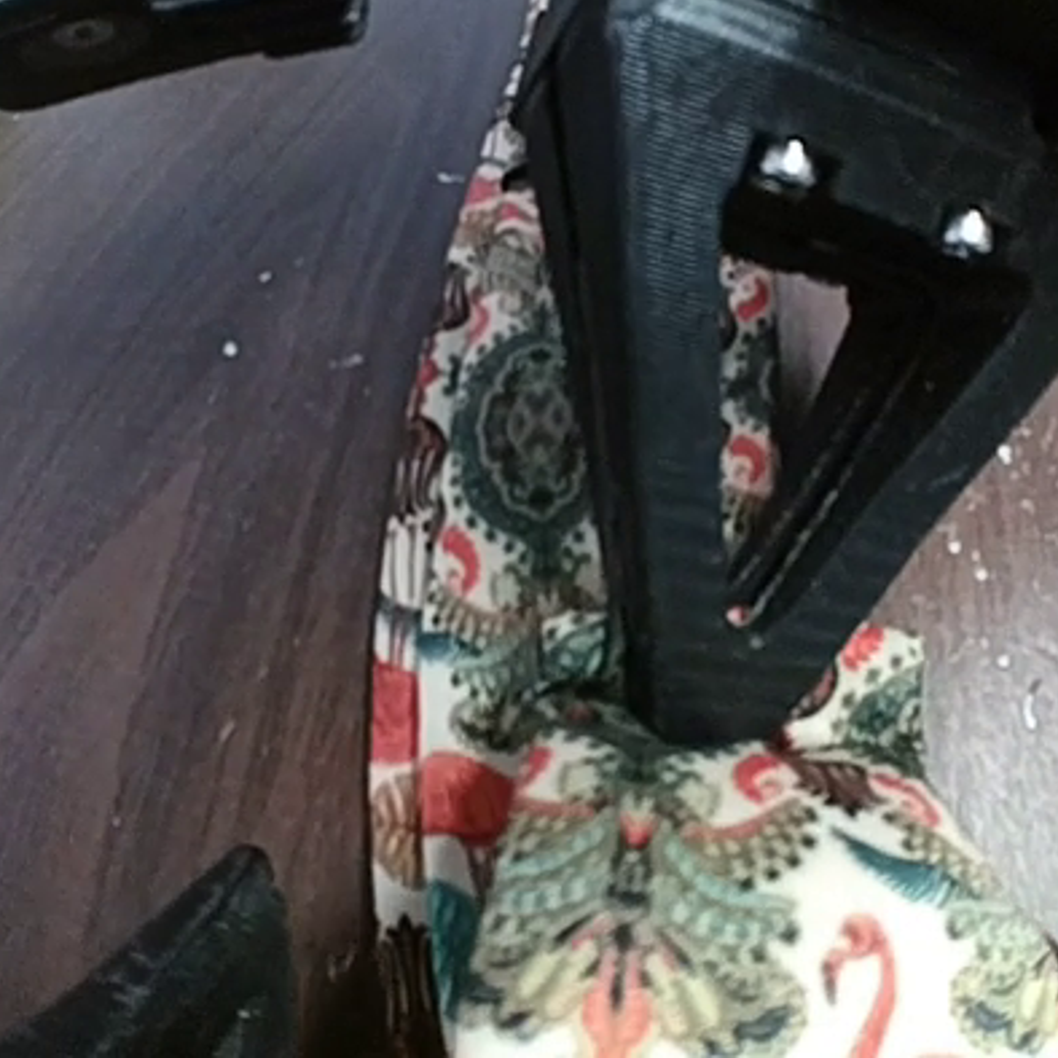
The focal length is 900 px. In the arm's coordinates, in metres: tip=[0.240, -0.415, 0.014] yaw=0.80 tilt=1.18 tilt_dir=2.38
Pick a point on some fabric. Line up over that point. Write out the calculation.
Fabric: at (600, 890)
Spot straight below the gripper: (593, 910)
Gap right in the image: about 0.001 m
Gap up in the image: about -0.006 m (measured in the arm's xy plane; from this camera angle, the point appears above the landing spot)
Image right, in the arm's axes = (cos(yaw), sin(yaw)) = (cos(0.80), sin(0.80)) = (0.697, 0.717)
Image up, in the arm's axes = (-sin(yaw), cos(yaw)) = (-0.717, 0.697)
Move = gap right * image right + gap up * image up = 0.001 * (0.697, 0.717) + (-0.006) * (-0.717, 0.697) = (0.005, -0.003) m
Goal = tip + move = (0.240, -0.415) + (0.005, -0.003) = (0.245, -0.418) m
Length of the move = sqrt(0.005^2 + (-0.003)^2) = 0.006 m
Lined up already (within 0.02 m)? 0.006 < 0.02, so yes
